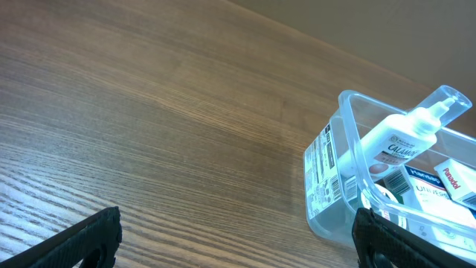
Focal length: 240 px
Along the tool axis, the white box at pixel column 457, row 174 sits beyond the tool tip by 15.9 centimetres.
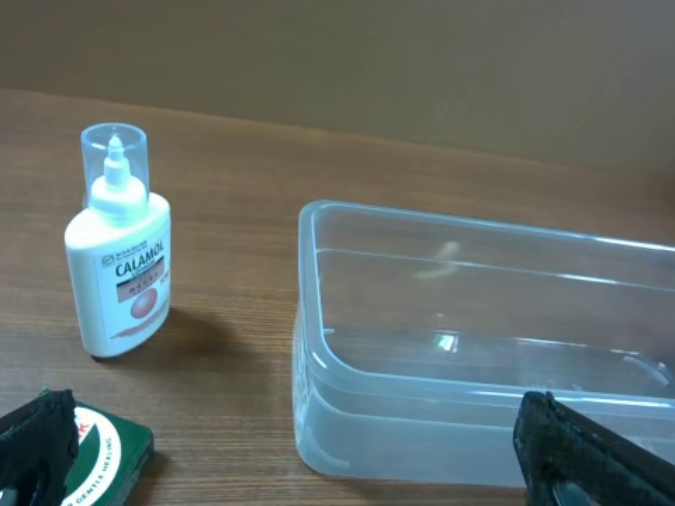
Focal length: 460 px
Along the tool axis, the white Calamol bottle sits beyond the tool tip by 14.0 centimetres.
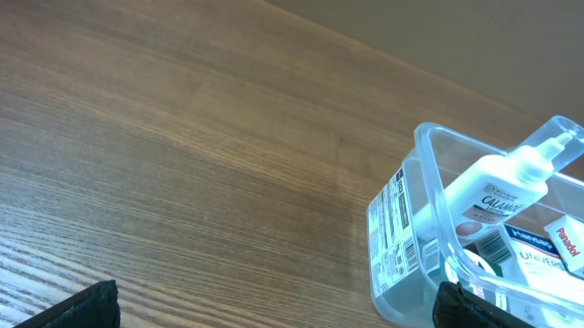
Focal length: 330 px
Along the tool axis, the white box at pixel column 575, row 236 sits beyond the tool tip by 15.9 centimetres.
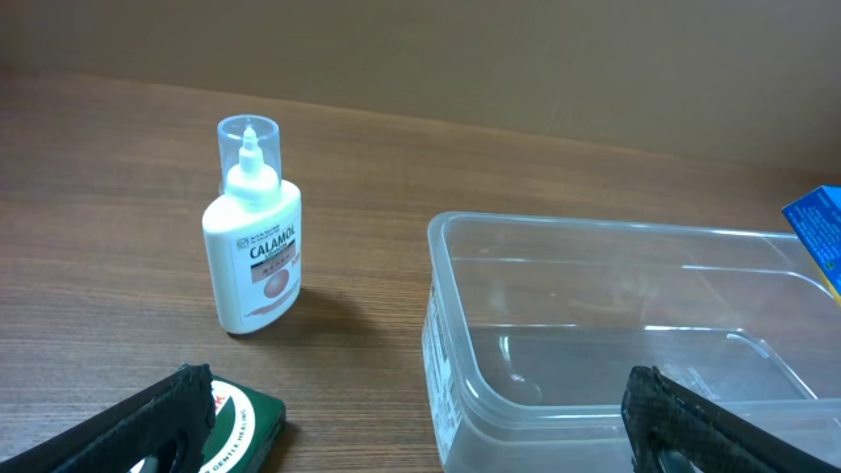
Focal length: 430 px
Along the tool axis, the white Calamol bottle sits beyond the tool tip by 14.0 centimetres.
